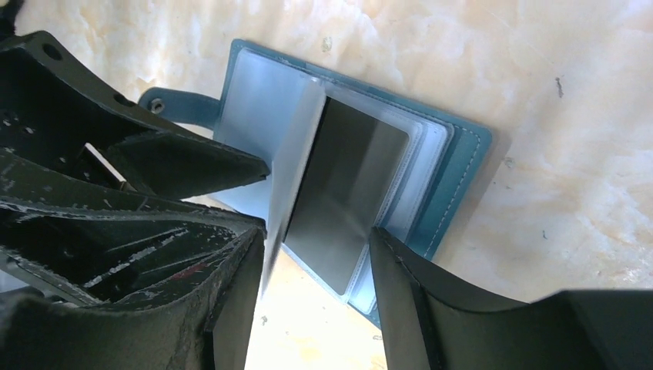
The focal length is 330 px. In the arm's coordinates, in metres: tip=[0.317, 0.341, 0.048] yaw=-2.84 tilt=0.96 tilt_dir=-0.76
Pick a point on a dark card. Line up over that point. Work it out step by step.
Dark card: pixel (346, 186)
Going straight down, the gripper lands at: (347, 224)
Gap right in the image ≈ 0.000 m
Gap up in the image ≈ 0.020 m
Image right, in the arm's axes = (cos(yaw), sin(yaw)) = (cos(-2.84), sin(-2.84)) = (-0.955, -0.297)
Image up, in the arm's axes = (-sin(yaw), cos(yaw)) = (0.297, -0.955)
Move = gap right × image right + gap up × image up = 0.000 × (-0.955, -0.297) + 0.020 × (0.297, -0.955) = (0.006, -0.019) m
New position = tip + move = (0.317, 0.341) + (0.006, -0.019) = (0.323, 0.322) m
Distance to move = √(0.006² + (-0.019)²) = 0.01992 m
Already lined up (within 0.02 m)? 0.01992 < 0.02, so yes
